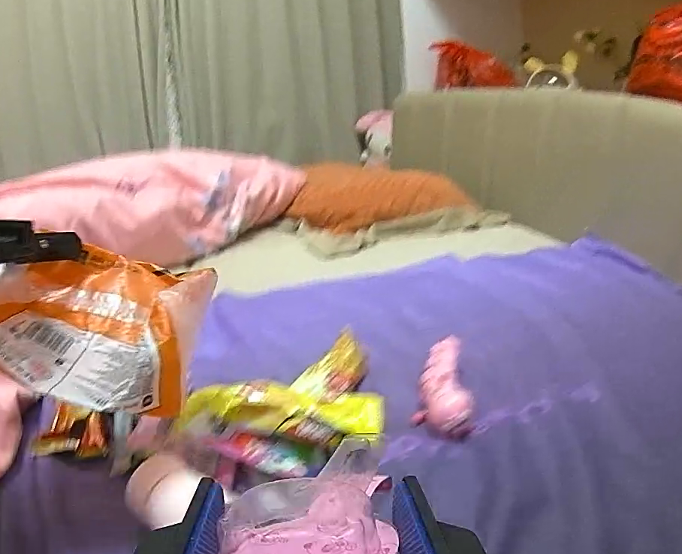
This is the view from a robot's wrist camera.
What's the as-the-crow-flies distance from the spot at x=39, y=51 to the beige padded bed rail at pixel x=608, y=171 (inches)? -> My estimate is 83 in.
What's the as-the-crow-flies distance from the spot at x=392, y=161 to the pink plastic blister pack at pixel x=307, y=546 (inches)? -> My estimate is 62 in.
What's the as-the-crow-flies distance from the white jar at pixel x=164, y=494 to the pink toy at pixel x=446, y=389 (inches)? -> My estimate is 9 in.
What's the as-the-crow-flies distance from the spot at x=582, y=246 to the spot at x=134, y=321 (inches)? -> My estimate is 33 in.
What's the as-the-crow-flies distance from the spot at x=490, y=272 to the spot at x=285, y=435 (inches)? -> My estimate is 19 in.
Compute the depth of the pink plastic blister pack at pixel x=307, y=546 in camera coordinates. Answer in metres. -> Somewhere near 0.09 m.
